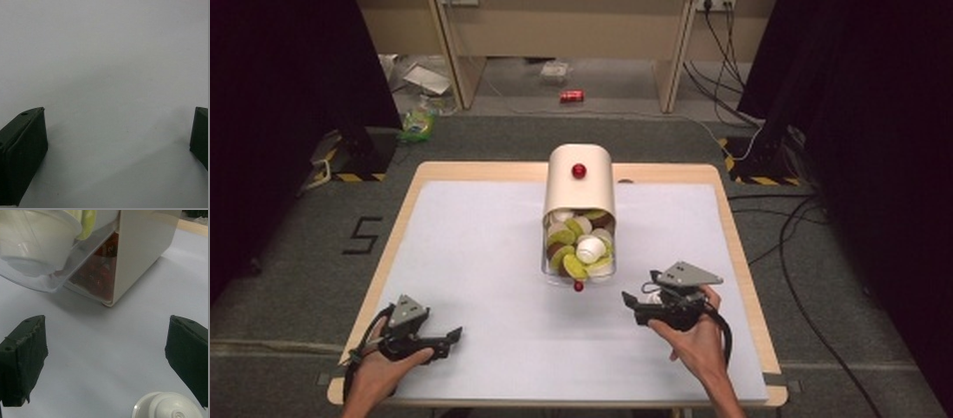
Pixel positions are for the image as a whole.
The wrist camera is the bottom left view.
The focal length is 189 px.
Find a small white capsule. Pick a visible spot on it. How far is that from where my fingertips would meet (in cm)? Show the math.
Where the fingertips would meet: at (103, 325), depth ≈ 11.2 cm
Small white capsule: at (167, 406), depth ≈ 12.9 cm
Ahead = object depth − fingertip depth = 12.9 − 11.2 = 1.7 cm
Right of the fingertips ≈ 4.6 cm
Down from the fingertips ≈ 5.7 cm
Distance = √(ahead² + right² + down²) = √(1.7² + 4.6² + 5.7²) = 7.5 cm
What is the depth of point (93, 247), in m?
0.139
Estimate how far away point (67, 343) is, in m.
0.203
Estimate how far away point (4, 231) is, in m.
0.104
